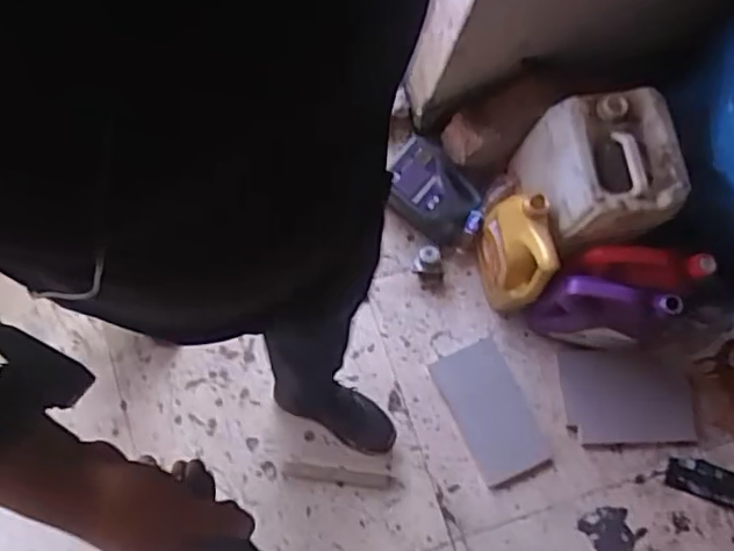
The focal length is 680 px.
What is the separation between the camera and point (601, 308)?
4.263 feet

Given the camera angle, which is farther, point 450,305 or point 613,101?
point 450,305

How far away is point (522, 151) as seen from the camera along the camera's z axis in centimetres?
142.9

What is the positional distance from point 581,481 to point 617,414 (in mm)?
156

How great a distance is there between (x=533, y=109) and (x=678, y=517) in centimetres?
87.3

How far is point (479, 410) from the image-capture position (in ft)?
4.77

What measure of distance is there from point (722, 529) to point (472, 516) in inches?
19.68

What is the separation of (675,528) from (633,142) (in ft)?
2.56

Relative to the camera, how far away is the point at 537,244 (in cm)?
130.4

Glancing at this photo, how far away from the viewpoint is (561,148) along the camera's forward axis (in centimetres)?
125.2

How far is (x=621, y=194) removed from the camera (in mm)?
1226

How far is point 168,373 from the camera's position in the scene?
4.632ft

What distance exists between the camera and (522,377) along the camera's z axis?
1.47 m

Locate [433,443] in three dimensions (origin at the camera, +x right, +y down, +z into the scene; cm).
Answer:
(13.8, 35.0, 143.6)

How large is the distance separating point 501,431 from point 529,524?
0.19 m

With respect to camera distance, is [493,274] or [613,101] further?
[493,274]

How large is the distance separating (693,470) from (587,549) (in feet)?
0.93

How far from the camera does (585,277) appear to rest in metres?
1.31

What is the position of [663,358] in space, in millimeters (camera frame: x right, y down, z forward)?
(596, 167, 1422)

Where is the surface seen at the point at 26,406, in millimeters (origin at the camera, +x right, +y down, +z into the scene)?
(-222, 85, 432)

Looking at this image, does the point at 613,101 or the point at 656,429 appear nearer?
the point at 613,101
